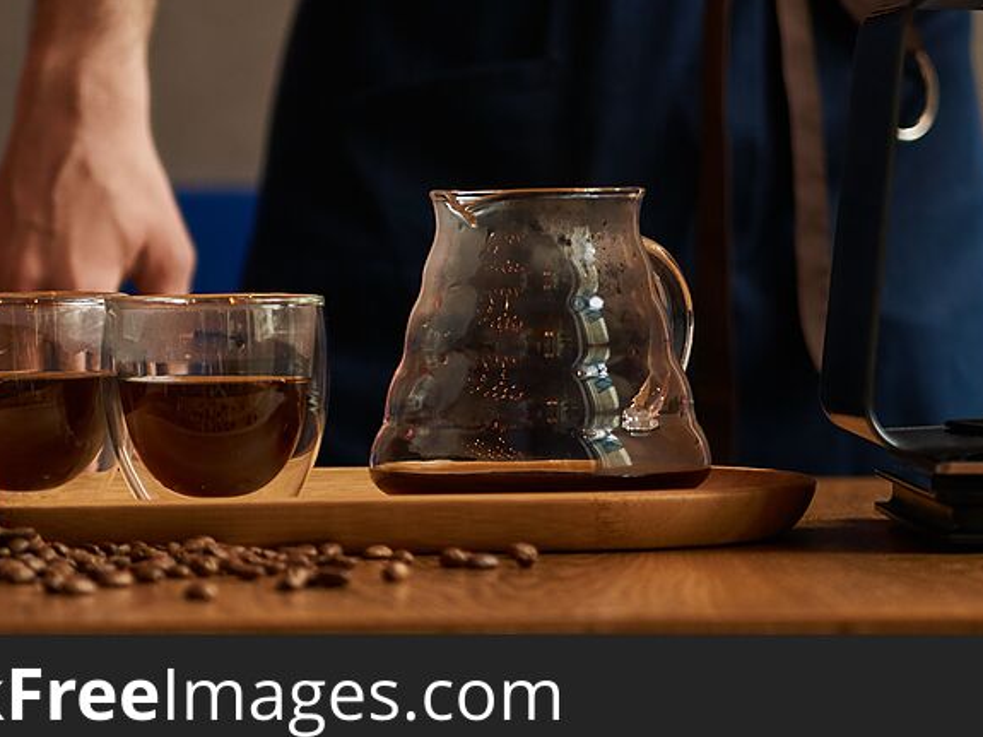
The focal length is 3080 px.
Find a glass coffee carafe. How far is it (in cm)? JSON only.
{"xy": [542, 353], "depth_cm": 107.6}
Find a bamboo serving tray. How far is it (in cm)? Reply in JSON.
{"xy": [436, 513], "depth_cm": 106.0}
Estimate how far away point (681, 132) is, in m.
1.551
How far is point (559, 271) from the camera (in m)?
1.088
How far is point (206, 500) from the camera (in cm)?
108.5
